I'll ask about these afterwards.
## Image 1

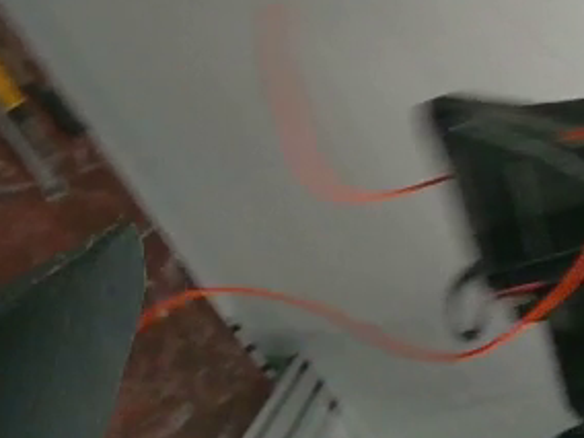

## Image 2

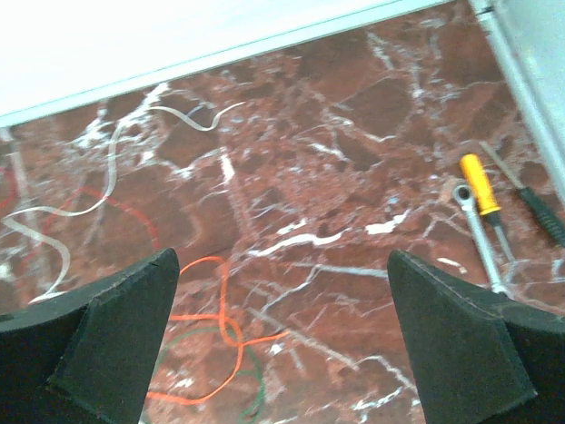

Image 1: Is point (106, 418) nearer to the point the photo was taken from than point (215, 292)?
Yes.

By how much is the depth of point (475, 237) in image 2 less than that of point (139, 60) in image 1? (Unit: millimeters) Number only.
518

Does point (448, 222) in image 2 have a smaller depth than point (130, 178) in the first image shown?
Yes.

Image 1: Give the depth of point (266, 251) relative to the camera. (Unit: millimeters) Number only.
951

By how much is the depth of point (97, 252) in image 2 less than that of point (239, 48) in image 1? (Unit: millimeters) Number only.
402

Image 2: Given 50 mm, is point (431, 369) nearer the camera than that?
No.

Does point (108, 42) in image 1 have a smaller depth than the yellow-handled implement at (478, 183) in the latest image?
No.

